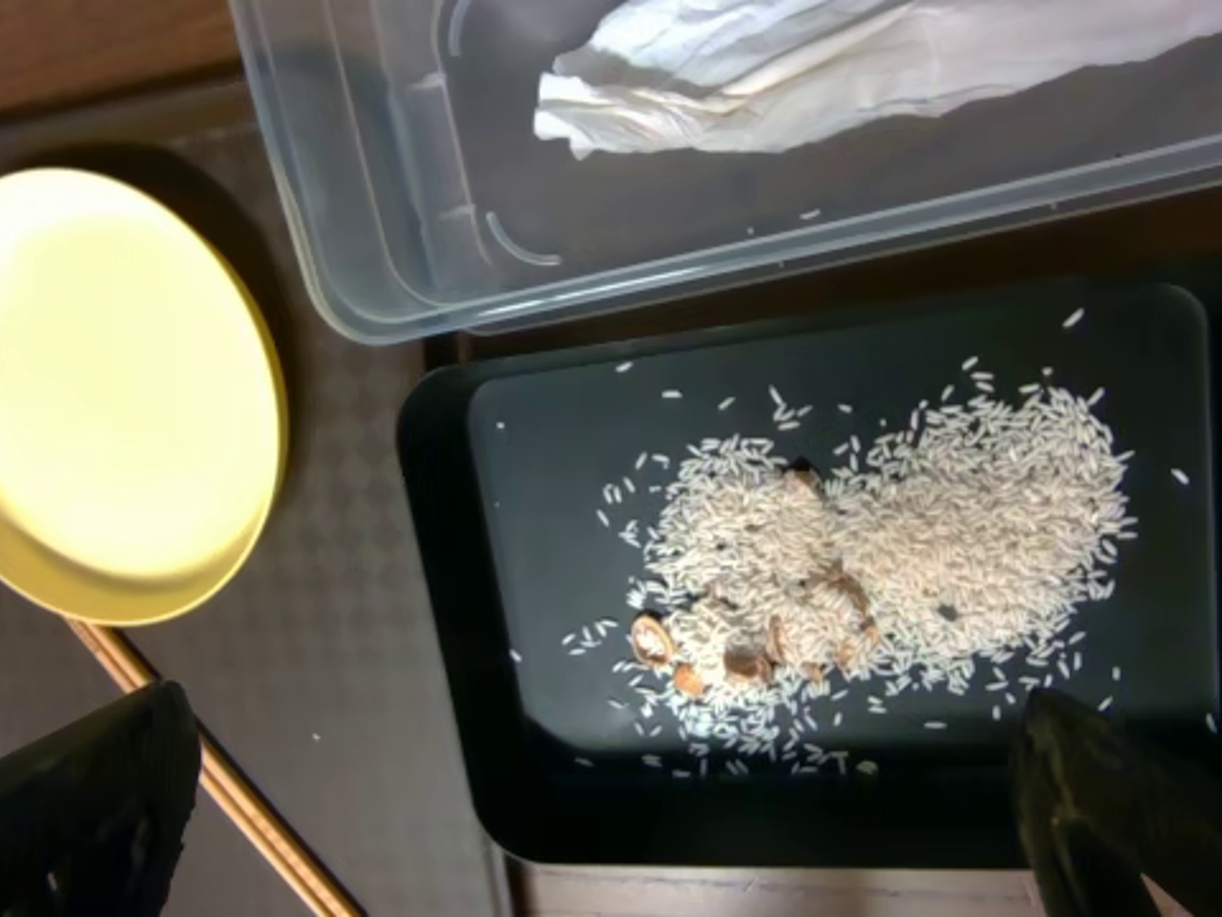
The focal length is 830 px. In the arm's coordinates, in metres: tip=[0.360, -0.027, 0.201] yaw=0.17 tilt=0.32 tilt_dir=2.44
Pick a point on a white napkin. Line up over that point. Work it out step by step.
White napkin: at (856, 62)
Going straight down, the gripper lands at: (721, 449)
Error right in the image ≈ 0.038 m
Error up in the image ≈ 0.121 m
Image right, in the arm's axes = (cos(yaw), sin(yaw)) = (cos(0.17), sin(0.17)) = (0.986, 0.169)
Image up, in the arm's axes = (-sin(yaw), cos(yaw)) = (-0.169, 0.986)
Move = error right × image right + error up × image up = 0.038 × (0.986, 0.169) + 0.121 × (-0.169, 0.986) = (0.017, 0.126) m
Goal = tip + move = (0.360, -0.027) + (0.017, 0.126) = (0.377, 0.099) m
Length of the move = √(0.017² + 0.126²) = 0.127 m
Already lined up (within 0.02 m)? 0.127 ≥ 0.02, so no
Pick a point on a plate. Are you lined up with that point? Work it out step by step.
Plate: at (90, 396)
Going straight down, the gripper lands at: (721, 449)
Error right in the image ≈ -0.266 m
Error up in the image ≈ 0.013 m
Image right, in the arm's axes = (cos(yaw), sin(yaw)) = (cos(0.17), sin(0.17)) = (0.986, 0.169)
Image up, in the arm's axes = (-sin(yaw), cos(yaw)) = (-0.169, 0.986)
Move = error right × image right + error up × image up = -0.266 × (0.986, 0.169) + 0.013 × (-0.169, 0.986) = (-0.264, -0.032) m
Goal = tip + move = (0.360, -0.027) + (-0.264, -0.032) = (0.096, -0.059) m
Length of the move = √((-0.264)² + (-0.032)²) = 0.266 m
Lined up (within 0.02 m)? 0.266 ≥ 0.02, so no
